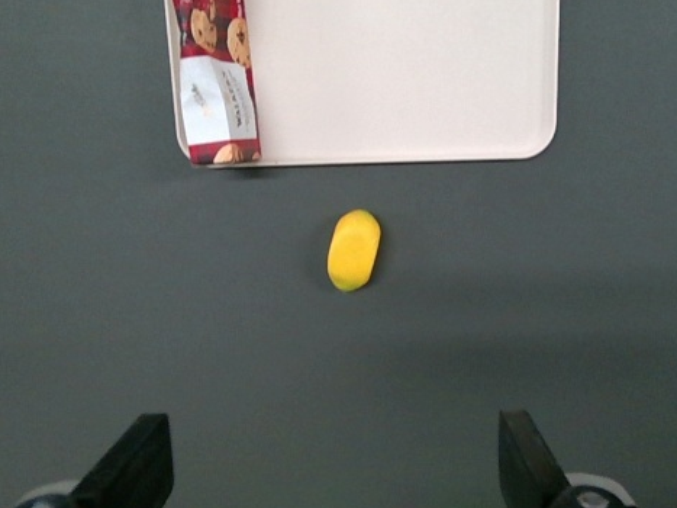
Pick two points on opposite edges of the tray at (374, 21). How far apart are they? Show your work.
Physical size ≈ 29.2 cm
Endpoints: (250, 21), (557, 21)
Size in pixels = 557 − 250 = 307 px
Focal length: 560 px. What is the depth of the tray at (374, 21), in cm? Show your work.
Distance = focal length × physical size ÷ size in pixels = 560 × 29.2 ÷ 307 = 53.3 cm
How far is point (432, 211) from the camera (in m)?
0.565
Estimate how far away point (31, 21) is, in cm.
53.1
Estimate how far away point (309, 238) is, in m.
0.571
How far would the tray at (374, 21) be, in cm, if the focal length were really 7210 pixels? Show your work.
Distance = focal length × physical size ÷ size in pixels = 7210 × 29.2 ÷ 307 = 685.8 cm
